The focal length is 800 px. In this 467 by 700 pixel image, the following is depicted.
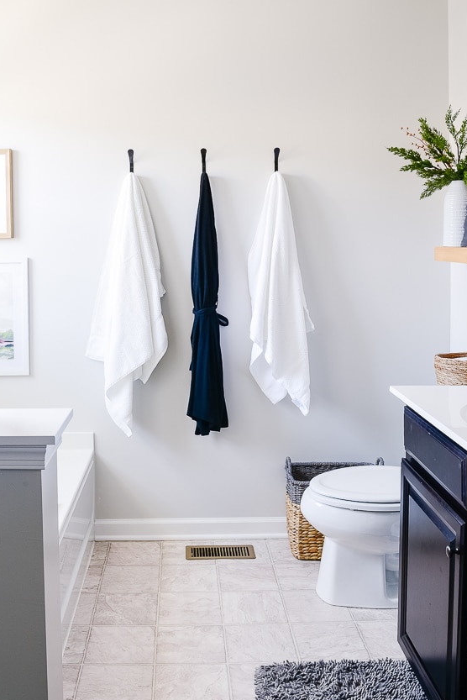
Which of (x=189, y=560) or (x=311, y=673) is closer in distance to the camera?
(x=311, y=673)

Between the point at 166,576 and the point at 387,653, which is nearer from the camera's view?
the point at 387,653

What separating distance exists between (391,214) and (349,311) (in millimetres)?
451

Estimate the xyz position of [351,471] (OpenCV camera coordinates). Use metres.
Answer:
(0.45, 0.47, 3.04)

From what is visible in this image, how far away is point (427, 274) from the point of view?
350 cm

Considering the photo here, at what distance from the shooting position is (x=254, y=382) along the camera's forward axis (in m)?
3.53

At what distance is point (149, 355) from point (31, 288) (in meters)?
0.60

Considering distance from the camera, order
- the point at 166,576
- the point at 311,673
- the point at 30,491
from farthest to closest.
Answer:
the point at 166,576 → the point at 311,673 → the point at 30,491

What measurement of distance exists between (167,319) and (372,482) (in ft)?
3.82

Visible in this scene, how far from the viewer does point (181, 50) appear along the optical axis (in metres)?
3.38

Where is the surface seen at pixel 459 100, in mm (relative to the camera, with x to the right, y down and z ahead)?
(924, -1017, 3294)

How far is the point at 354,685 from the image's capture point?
7.66ft

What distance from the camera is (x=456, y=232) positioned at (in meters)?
2.99

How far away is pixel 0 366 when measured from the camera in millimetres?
3461

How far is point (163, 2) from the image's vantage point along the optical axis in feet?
11.0

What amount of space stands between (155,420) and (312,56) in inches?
66.5

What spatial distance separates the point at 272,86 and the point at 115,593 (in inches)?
85.0

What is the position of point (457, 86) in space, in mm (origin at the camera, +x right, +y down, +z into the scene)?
(922, -1081, 3324)

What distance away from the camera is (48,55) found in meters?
3.36

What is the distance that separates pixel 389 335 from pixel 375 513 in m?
1.05

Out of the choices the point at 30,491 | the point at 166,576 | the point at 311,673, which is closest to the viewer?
the point at 30,491

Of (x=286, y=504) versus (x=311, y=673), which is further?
(x=286, y=504)

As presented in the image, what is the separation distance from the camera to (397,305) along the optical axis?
351cm
